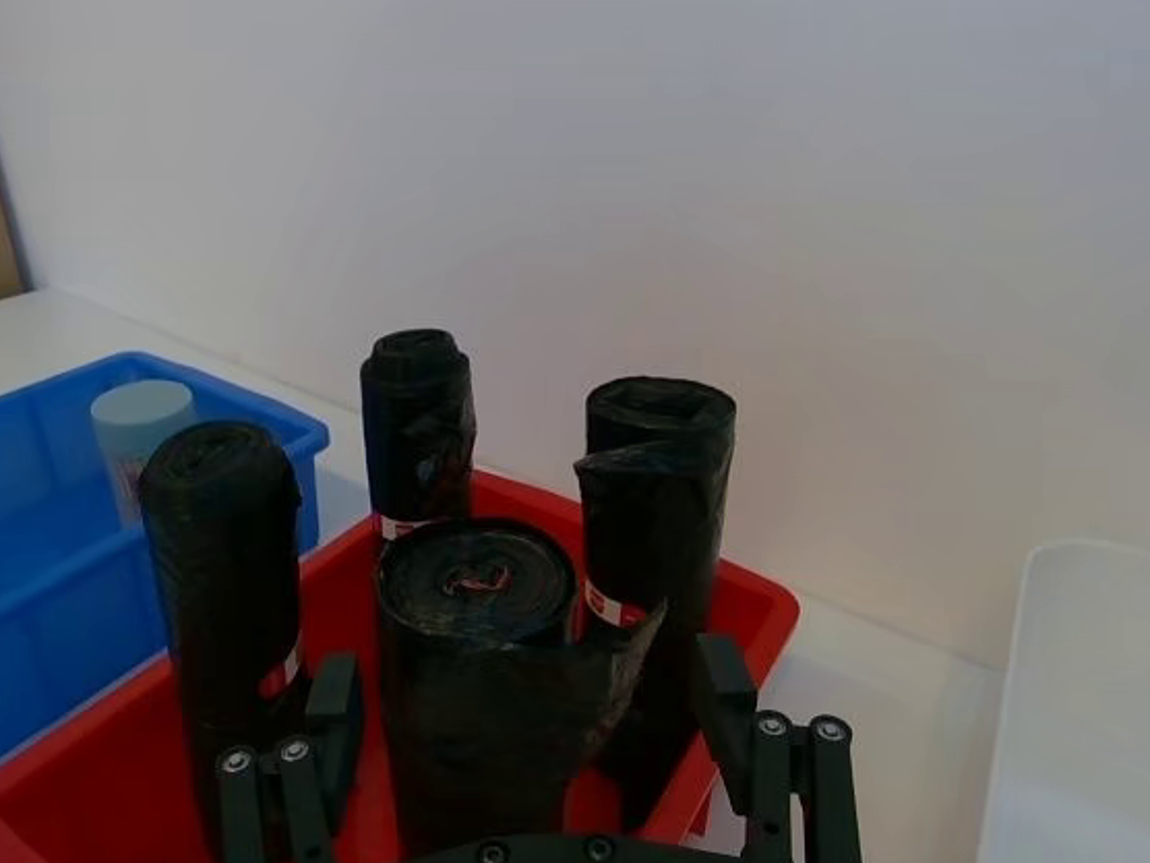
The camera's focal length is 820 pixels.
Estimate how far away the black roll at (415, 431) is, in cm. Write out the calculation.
Physical span ≈ 4.1 cm
Opposite edges: (364, 436), (474, 427)
Apparent span = sqrt((474 - 364)^2 + (436 - 427)^2) = 110 px
Depth = focal length * physical span / apparent span = 820 * 4.1 / 110 = 30.6 cm
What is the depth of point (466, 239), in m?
0.47
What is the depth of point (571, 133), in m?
0.41
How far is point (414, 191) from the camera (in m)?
0.48
